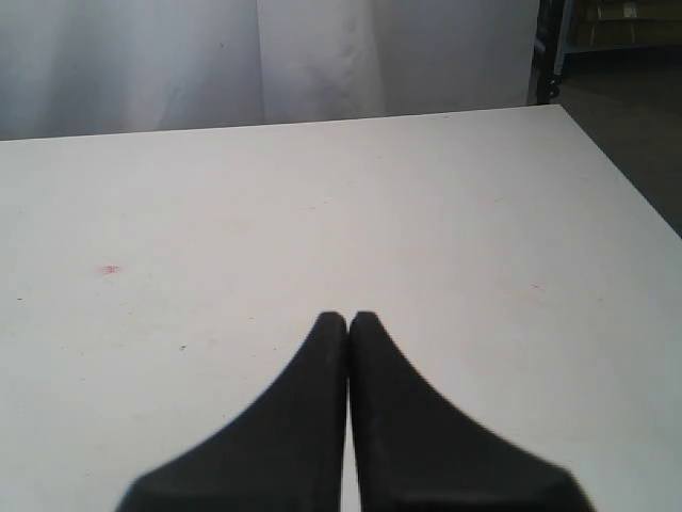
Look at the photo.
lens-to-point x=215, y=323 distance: 38.5 cm
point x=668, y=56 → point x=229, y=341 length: 325.3 cm
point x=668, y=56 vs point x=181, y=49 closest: point x=181, y=49
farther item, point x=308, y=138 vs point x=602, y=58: point x=602, y=58
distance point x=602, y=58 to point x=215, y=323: 303.4 cm
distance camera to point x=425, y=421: 7.2 cm
